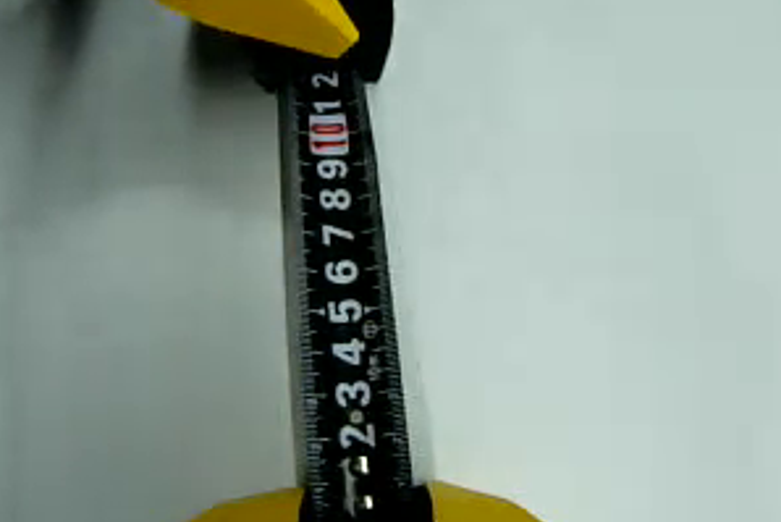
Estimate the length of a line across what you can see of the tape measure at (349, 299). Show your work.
Physical size ~ 2.2 cm
Opposite edges: (292, 304), (389, 296)
Size in the image = sqrt((389 - 292)**2 + (304 - 296)**2) = 97 px
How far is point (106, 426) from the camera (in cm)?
13.5
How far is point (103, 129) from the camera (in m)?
0.173
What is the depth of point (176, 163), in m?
0.167
